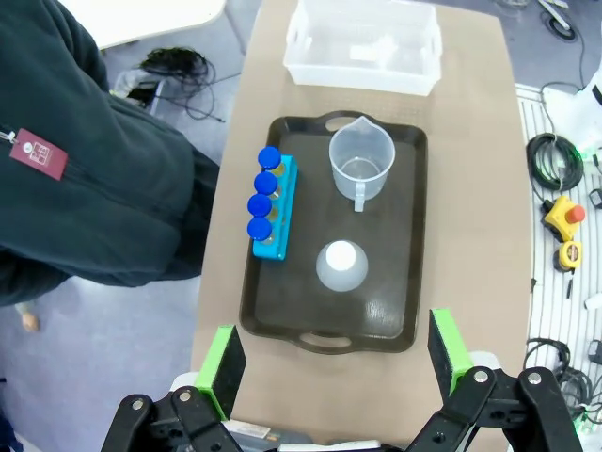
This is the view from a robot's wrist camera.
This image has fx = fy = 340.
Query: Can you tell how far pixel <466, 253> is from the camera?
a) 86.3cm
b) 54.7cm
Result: b
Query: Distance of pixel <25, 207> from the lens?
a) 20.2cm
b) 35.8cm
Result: b
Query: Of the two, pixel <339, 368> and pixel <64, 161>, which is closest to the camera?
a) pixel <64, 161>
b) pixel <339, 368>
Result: a
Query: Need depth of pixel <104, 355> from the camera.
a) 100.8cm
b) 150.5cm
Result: b
